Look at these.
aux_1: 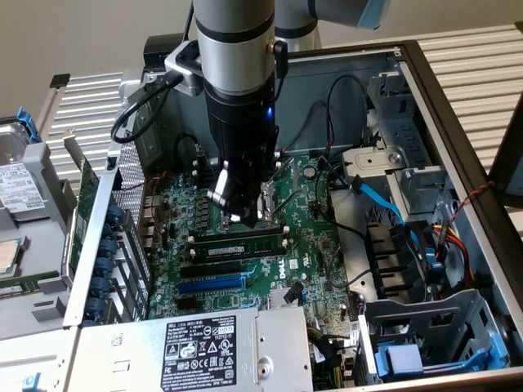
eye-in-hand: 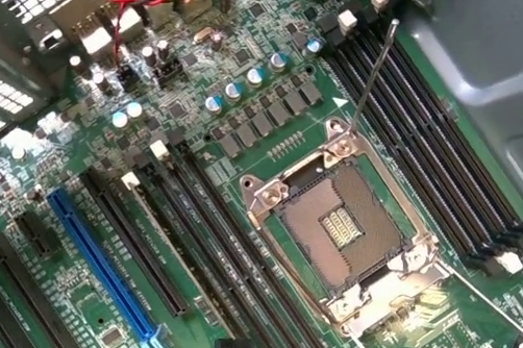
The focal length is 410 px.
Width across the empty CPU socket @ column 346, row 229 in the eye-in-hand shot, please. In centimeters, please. 4.9 cm
